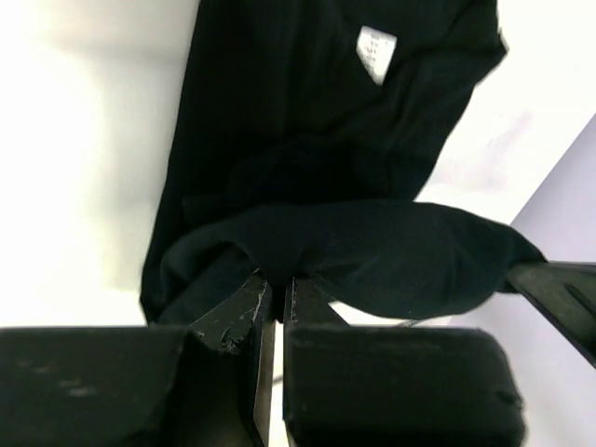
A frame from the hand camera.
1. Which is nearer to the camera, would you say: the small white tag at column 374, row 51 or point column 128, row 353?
point column 128, row 353
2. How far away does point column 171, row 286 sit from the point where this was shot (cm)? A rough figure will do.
20 cm
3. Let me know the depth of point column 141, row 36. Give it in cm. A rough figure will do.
15 cm
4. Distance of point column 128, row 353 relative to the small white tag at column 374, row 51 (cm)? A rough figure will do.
23 cm
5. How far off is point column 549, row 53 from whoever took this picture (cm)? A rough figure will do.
34 cm
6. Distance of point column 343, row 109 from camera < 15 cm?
no
